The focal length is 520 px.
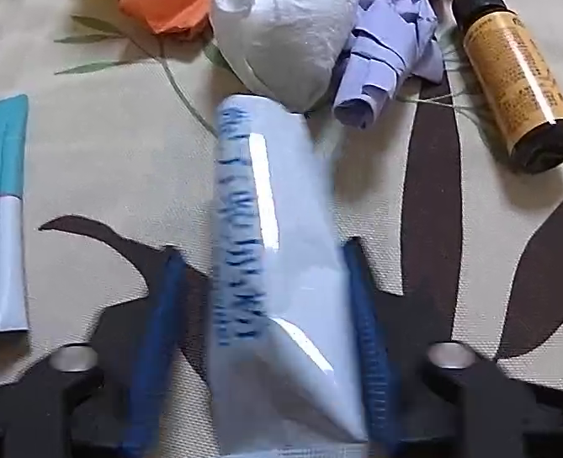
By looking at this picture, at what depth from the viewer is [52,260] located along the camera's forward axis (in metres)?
0.140

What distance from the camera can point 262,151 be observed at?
0.393ft

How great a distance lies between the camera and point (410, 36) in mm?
150

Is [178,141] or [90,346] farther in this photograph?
[178,141]

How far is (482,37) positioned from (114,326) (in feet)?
0.457

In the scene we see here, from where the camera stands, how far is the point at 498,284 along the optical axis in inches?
5.21

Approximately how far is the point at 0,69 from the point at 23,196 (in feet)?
0.224

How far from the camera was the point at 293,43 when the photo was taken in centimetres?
13.9

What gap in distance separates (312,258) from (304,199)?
0.61 inches

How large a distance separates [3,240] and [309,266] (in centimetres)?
9.1

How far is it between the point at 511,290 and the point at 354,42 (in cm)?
8.5

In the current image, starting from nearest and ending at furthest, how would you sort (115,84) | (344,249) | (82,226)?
(344,249)
(82,226)
(115,84)

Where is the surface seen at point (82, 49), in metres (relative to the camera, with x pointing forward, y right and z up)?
(0.182, -0.078, 0.068)

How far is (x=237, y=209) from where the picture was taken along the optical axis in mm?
112

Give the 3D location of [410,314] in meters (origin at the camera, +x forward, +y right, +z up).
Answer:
(0.096, 0.024, -0.017)

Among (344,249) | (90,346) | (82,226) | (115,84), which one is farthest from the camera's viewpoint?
(115,84)

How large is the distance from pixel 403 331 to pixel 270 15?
94mm

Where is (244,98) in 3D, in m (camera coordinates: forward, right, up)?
(0.128, -0.009, 0.033)

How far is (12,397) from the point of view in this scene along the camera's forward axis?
2.78 inches

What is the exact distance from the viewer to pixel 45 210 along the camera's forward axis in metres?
0.148

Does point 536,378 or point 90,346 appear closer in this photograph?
point 90,346

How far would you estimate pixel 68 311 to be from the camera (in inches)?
5.21

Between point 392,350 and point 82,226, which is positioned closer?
point 392,350
